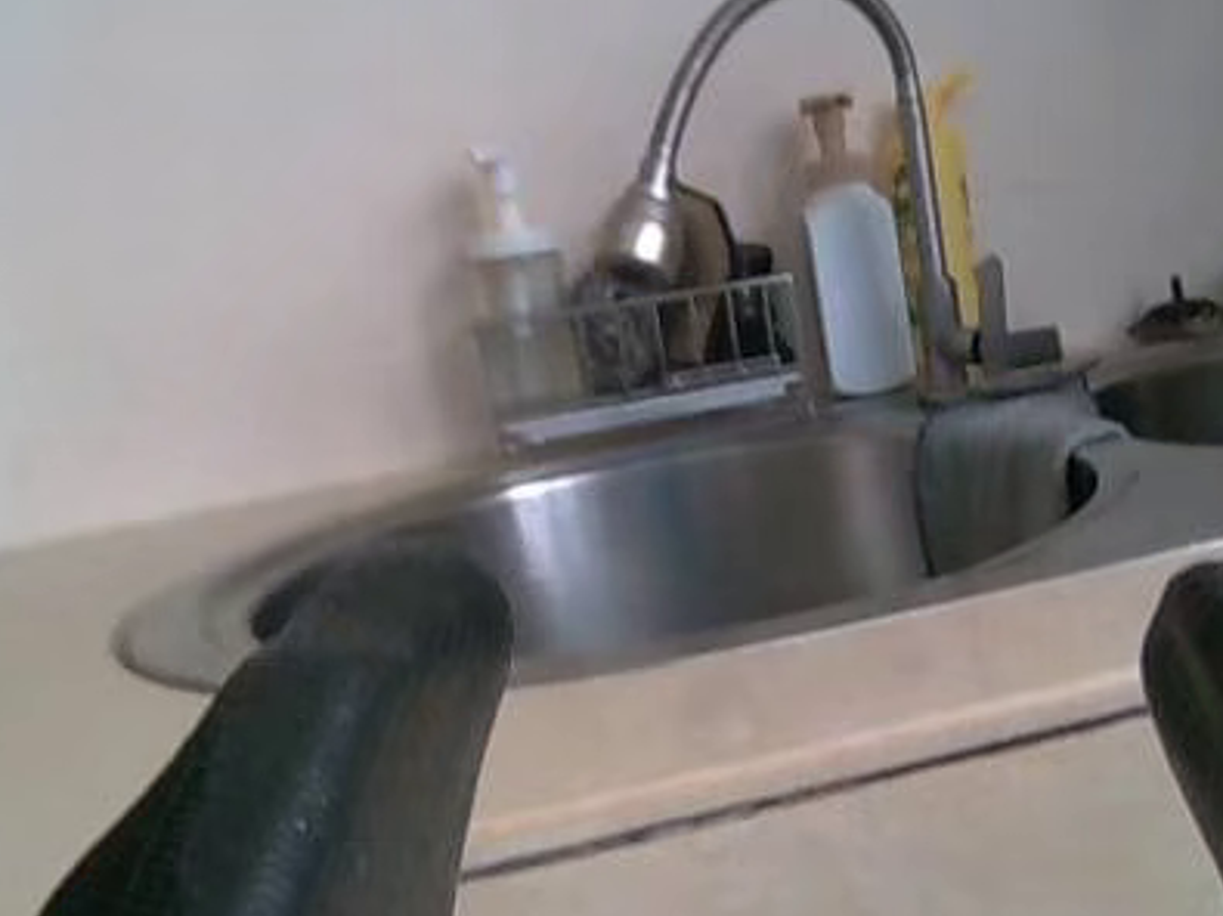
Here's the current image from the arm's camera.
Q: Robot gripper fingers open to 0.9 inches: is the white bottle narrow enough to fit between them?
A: no
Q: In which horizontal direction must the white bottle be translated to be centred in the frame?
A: left
